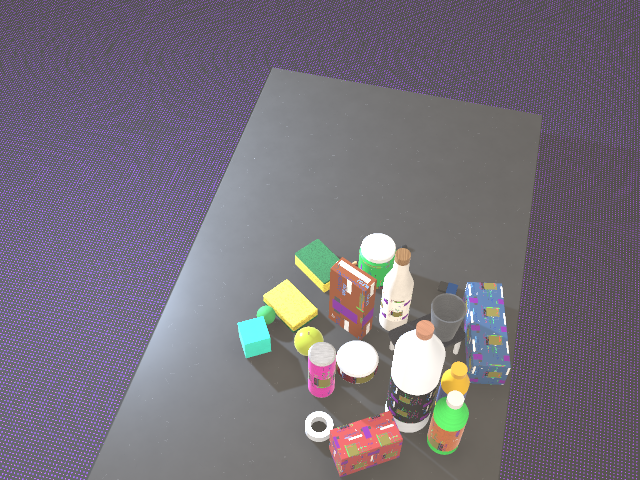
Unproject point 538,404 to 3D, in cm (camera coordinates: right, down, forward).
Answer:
(62.0, 46.7, 226.8)

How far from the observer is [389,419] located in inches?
57.90

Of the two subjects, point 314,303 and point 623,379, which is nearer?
point 314,303

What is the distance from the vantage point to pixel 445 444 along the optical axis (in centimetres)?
148.0

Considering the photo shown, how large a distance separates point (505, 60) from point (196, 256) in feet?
6.213

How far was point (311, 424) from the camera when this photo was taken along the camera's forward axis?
1.547m

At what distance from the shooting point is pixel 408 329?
1.614 m

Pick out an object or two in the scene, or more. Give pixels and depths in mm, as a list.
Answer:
- can (357, 362): 1597 mm
- sponge (290, 305): 1690 mm

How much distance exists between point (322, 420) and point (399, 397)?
184 mm

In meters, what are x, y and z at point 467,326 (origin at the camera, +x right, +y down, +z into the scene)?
(0.304, 0.178, 1.647)

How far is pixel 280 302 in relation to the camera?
1695 mm

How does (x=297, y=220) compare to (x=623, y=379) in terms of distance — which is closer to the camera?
(x=297, y=220)

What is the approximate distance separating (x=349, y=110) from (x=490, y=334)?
779 millimetres

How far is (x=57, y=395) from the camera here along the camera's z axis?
2.270 metres

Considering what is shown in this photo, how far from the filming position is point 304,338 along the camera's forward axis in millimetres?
1609

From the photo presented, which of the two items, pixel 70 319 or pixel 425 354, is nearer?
pixel 425 354

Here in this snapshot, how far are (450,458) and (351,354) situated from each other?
0.908 ft

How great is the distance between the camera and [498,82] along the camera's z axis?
122.85 inches
